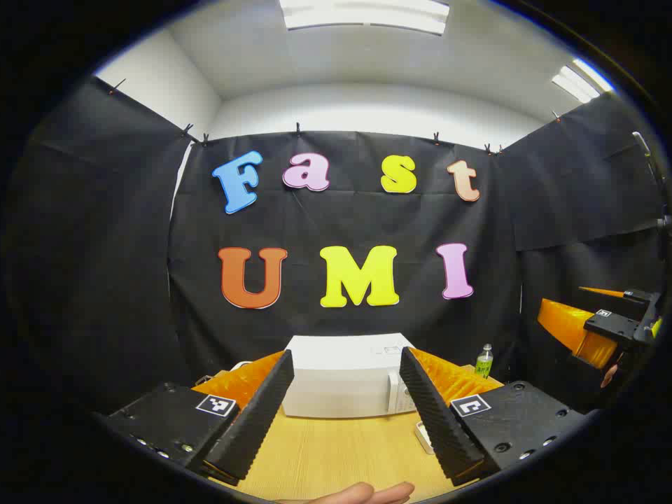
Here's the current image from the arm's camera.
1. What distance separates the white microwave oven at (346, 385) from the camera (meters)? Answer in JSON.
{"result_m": 0.461}
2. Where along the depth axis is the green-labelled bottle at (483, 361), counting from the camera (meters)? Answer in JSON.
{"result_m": 0.539}
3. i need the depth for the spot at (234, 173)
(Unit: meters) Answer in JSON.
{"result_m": 0.951}
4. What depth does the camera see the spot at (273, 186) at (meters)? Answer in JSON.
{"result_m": 0.974}
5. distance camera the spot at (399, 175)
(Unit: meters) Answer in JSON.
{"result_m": 1.012}
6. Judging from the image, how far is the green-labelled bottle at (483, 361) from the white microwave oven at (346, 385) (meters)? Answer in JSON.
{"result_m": 0.468}
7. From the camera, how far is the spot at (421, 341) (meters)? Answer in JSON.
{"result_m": 0.878}
